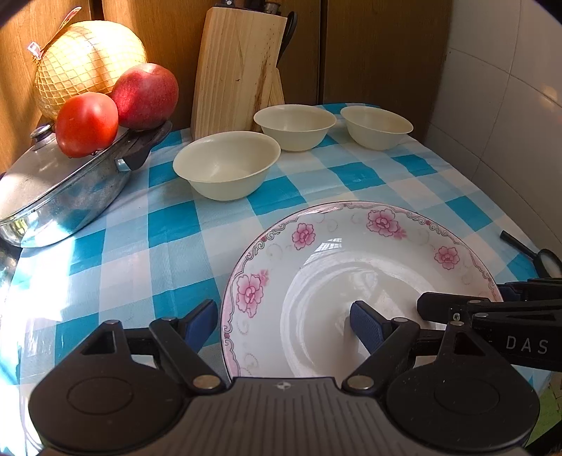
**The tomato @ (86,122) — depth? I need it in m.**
0.168

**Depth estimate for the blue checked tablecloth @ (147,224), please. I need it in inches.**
10.1

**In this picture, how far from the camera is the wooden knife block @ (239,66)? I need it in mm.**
314

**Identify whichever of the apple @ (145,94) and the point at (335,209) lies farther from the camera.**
apple @ (145,94)

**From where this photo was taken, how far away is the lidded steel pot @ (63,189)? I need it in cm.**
18.4

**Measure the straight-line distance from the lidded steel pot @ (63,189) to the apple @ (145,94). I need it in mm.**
130

